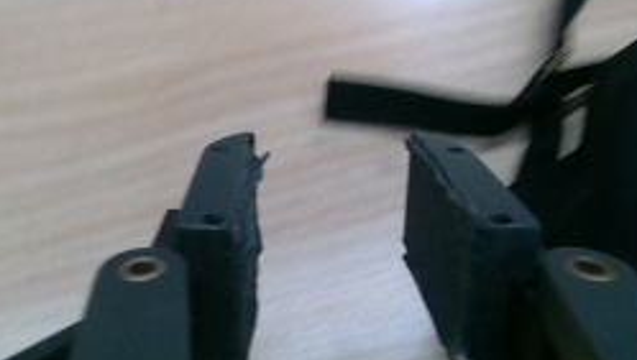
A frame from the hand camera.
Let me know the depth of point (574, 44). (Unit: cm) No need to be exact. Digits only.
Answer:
23
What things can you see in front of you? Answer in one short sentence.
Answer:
I can see my two dark gripper fingers, a pale wood-grain surface, and a black item with straps at the right.
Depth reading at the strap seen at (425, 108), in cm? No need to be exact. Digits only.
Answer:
21
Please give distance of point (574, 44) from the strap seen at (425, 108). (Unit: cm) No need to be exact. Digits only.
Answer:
7
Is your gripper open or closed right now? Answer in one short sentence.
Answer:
My gripper is open, with a clear gap between its two fingers.
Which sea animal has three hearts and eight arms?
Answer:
An octopus
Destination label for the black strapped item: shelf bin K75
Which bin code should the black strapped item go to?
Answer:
Bin K75
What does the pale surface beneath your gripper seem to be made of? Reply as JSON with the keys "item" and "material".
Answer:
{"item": "pale surface", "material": "wood or wood-effect laminate"}
